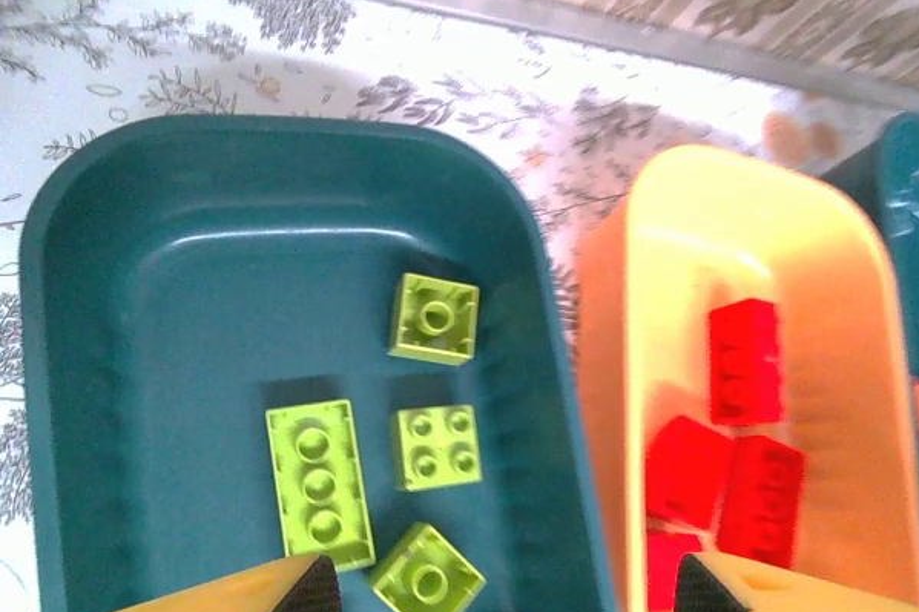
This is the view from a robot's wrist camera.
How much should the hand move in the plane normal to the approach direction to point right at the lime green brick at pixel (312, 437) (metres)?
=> left by 0.073; down by 0.054
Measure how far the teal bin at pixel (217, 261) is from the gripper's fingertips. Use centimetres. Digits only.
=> 19.9
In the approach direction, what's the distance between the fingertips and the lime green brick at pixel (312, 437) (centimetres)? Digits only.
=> 12.4
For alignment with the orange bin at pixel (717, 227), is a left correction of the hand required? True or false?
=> false
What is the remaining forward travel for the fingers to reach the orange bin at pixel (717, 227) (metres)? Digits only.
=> 0.263
